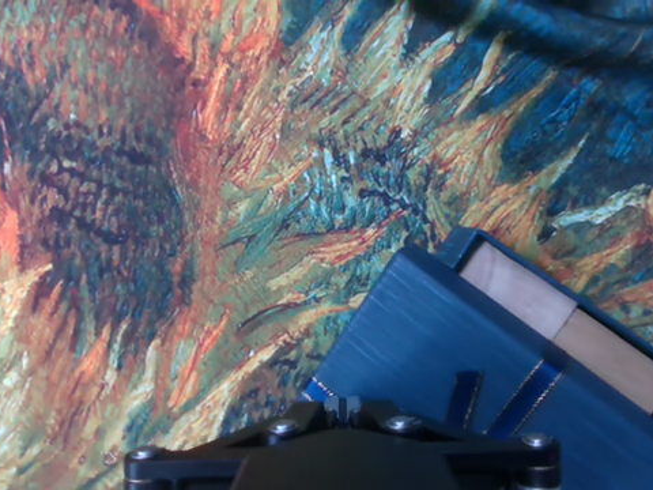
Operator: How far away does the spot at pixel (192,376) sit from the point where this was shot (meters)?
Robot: approx. 0.36 m
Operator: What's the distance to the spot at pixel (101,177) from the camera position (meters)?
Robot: approx. 0.36 m
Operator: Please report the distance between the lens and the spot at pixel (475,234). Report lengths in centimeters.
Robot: approx. 28 cm
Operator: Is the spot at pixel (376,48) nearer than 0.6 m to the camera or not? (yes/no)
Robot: yes
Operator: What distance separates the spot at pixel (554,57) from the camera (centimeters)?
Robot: approx. 34 cm
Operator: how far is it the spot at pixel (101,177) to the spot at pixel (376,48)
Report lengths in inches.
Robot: approx. 7 in
